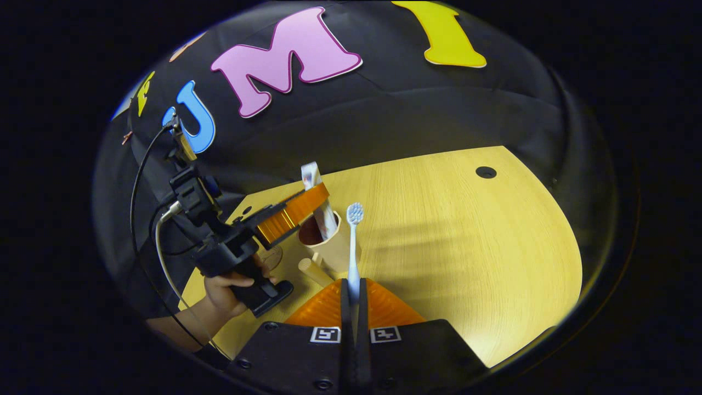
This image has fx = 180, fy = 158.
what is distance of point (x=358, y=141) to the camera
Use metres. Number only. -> 0.455
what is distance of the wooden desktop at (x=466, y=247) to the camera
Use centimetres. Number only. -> 22.3
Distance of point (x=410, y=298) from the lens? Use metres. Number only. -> 0.203
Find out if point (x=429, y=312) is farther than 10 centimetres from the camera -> yes
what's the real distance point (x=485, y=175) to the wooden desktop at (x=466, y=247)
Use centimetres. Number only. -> 21.1
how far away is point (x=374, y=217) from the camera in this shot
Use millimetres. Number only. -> 360
